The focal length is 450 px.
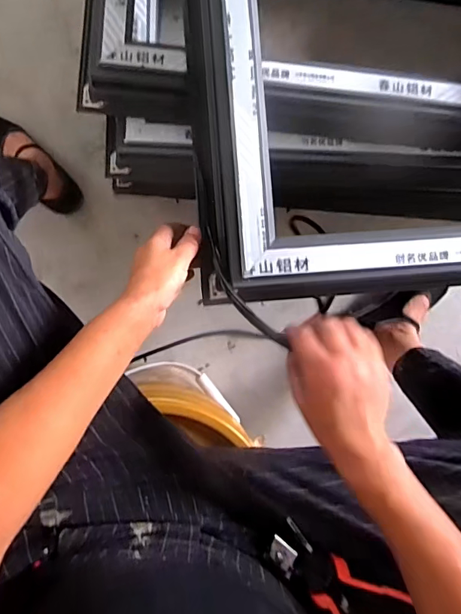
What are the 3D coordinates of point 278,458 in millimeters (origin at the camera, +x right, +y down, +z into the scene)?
(49, 160, 521)

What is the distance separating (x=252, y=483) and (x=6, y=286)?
12.57 inches

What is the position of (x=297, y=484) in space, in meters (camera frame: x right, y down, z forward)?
(0.067, 0.181, 0.507)

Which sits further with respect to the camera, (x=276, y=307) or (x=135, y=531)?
(x=276, y=307)

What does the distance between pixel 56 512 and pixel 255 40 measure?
0.493 metres

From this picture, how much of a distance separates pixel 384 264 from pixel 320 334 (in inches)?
4.88

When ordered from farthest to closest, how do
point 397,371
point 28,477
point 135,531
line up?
point 397,371 > point 135,531 > point 28,477

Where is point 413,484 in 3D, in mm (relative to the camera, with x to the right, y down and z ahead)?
(156, 150, 432)

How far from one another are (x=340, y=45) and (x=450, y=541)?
1013 millimetres

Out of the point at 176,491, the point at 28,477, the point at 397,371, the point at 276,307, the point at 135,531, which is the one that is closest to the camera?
the point at 28,477

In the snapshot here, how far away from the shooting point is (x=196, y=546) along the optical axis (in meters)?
0.405

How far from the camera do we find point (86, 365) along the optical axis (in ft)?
1.275

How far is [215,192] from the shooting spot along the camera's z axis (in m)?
0.501

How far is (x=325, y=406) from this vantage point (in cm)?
41.9

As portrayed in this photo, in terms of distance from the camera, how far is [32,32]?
0.833 m

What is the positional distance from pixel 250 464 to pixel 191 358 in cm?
44.1

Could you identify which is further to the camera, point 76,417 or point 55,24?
point 55,24

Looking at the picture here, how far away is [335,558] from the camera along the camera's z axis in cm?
46.3

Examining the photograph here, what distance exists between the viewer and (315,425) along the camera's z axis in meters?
0.434

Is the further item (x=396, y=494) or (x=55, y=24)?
(x=55, y=24)

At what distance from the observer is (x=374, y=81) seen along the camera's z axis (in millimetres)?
562

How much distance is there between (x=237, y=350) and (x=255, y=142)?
54.5 cm

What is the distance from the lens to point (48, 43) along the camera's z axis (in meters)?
0.846
